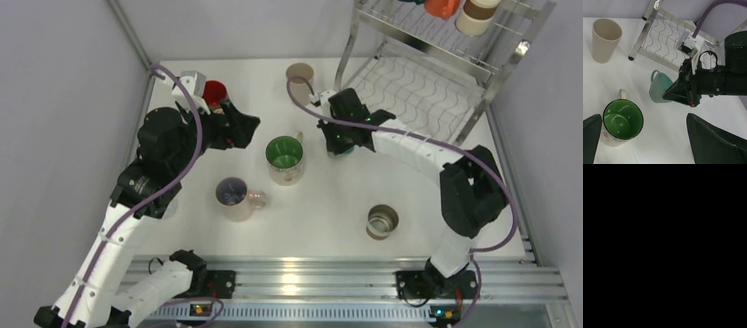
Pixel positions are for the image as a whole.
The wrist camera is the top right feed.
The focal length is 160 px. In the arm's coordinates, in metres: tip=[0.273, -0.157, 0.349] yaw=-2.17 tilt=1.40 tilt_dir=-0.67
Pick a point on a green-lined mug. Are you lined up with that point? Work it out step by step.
Green-lined mug: at (622, 122)
Going straight down, the gripper lands at: (598, 161)
Error right in the picture ~ 0.054 m
Error up in the picture ~ 0.113 m
Picture right, in the arm's axes = (cos(yaw), sin(yaw)) = (cos(-2.17), sin(-2.17)) = (-0.564, -0.826)
Picture up, in the arm's axes = (-sin(yaw), cos(yaw)) = (0.826, -0.564)
Move = error right * picture right + error up * picture up = 0.054 * (-0.564, -0.826) + 0.113 * (0.826, -0.564) = (0.063, -0.108) m
New position = tip + move = (0.273, -0.157) + (0.063, -0.108) = (0.336, -0.265) m
Length of the move = sqrt(0.063**2 + (-0.108)**2) = 0.125 m
Lined up (within 0.02 m)? 0.125 >= 0.02, so no
